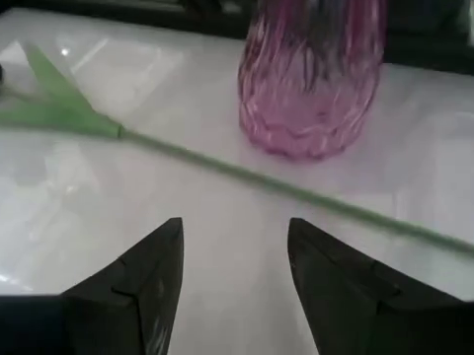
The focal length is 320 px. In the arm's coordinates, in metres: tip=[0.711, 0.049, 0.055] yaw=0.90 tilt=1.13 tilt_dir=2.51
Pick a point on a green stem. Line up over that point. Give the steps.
Green stem: at (351, 211)
Spot straight below the gripper: (237, 276)
Error right in the picture ≈ 0.055 m
Error up in the picture ≈ 0.029 m
Picture right, in the arm's axes = (cos(yaw), sin(yaw)) = (cos(0.90), sin(0.90)) = (0.622, 0.783)
Picture up, in the arm's axes = (-sin(yaw), cos(yaw)) = (-0.783, 0.622)
Move = error right · picture right + error up · picture up = 0.055 · (0.622, 0.783) + 0.029 · (-0.783, 0.622) = (0.012, 0.061) m
New position = tip + move = (0.711, 0.049) + (0.012, 0.061) = (0.723, 0.110) m
Length of the move = √(0.012² + 0.061²) = 0.062 m
Lined up before moving (within 0.02 m)? 0.062 ≥ 0.02, so no
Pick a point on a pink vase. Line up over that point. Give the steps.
Pink vase: at (282, 79)
Spot straight below the gripper: (237, 276)
Error right in the picture ≈ 0.028 m
Error up in the picture ≈ 0.084 m
Picture right, in the arm's axes = (cos(yaw), sin(yaw)) = (cos(0.90), sin(0.90)) = (0.622, 0.783)
Picture up, in the arm's axes = (-sin(yaw), cos(yaw)) = (-0.783, 0.622)
Move = error right · picture right + error up · picture up = 0.028 · (0.622, 0.783) + 0.084 · (-0.783, 0.622) = (-0.048, 0.074) m
New position = tip + move = (0.711, 0.049) + (-0.048, 0.074) = (0.663, 0.123) m
Length of the move = √((-0.048)² + 0.074²) = 0.088 m
Lined up before moving (within 0.02 m)? 0.088 ≥ 0.02, so no
